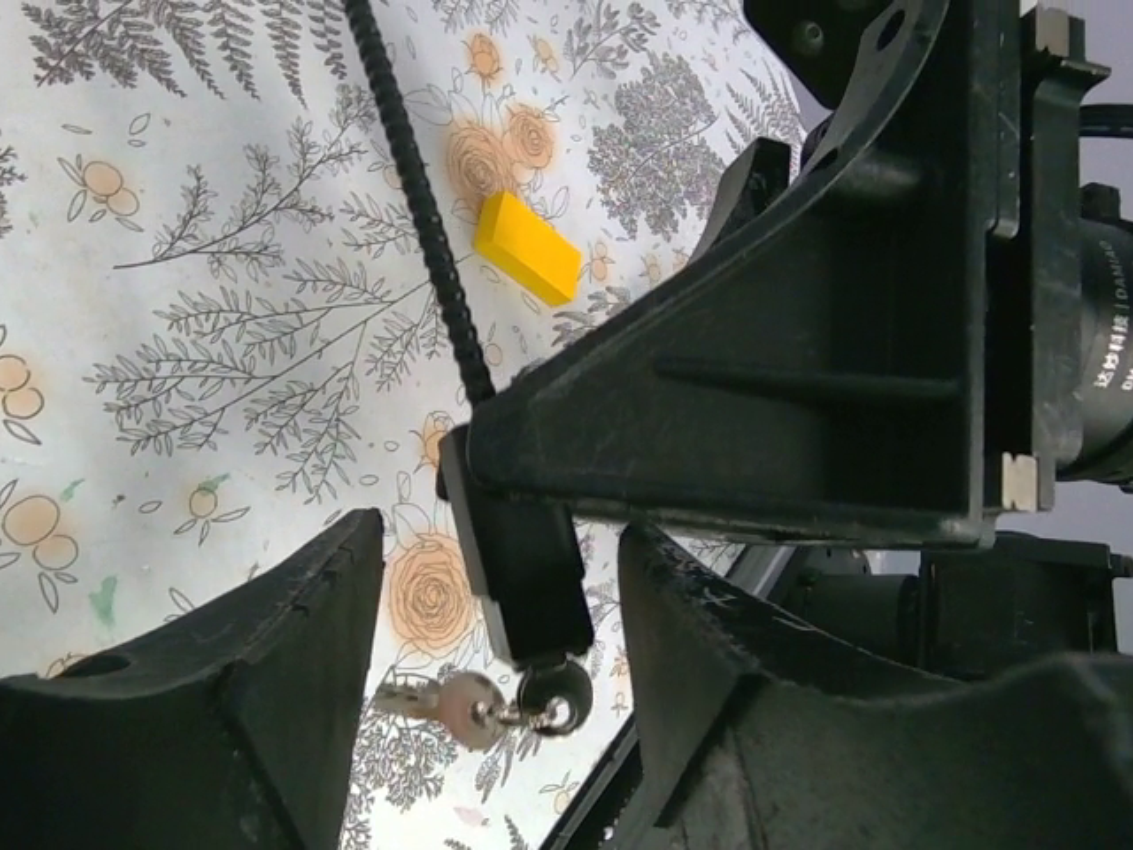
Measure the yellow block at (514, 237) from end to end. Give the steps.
Actual span ≈ 5.3 cm
Opposite edges: (479, 211), (577, 284)
Apparent span = √((577 − 479)² + (284 − 211)²) = 122 px
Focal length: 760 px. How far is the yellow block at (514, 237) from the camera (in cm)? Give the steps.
Depth = focal length × actual span / apparent span = 760 × 5.3 / 122 = 33.0 cm
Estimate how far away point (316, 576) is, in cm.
10.6
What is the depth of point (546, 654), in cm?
12.9
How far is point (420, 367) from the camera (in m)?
0.279
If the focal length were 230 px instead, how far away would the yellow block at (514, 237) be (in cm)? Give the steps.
Depth = focal length × actual span / apparent span = 230 × 5.3 / 122 = 10.0 cm
